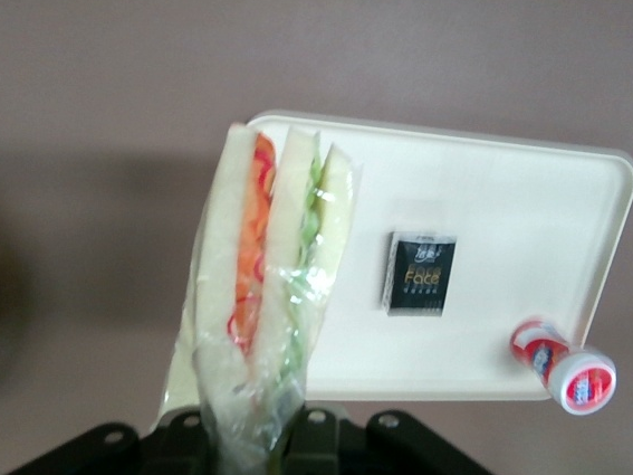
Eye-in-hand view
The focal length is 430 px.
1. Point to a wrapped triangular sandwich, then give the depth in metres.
x=269, y=269, 0.123m
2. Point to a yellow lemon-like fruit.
I don't see any yellow lemon-like fruit in this image.
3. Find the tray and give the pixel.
x=508, y=186
